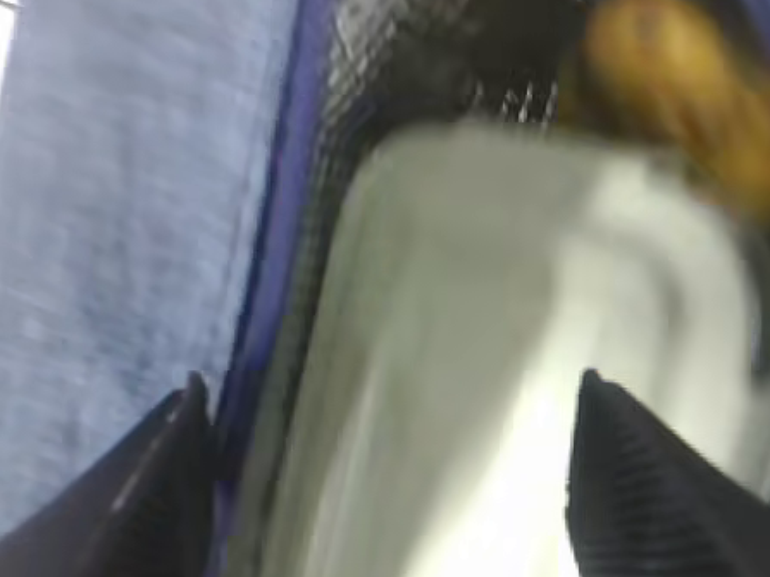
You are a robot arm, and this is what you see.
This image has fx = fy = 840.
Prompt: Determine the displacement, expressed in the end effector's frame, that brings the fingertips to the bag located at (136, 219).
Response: 0.039 metres to the left / 0.024 metres up / 0.024 metres forward

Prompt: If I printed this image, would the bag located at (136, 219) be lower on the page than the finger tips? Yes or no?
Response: no

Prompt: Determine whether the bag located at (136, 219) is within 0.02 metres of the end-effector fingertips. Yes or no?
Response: no

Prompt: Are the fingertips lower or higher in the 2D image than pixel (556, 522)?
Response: higher

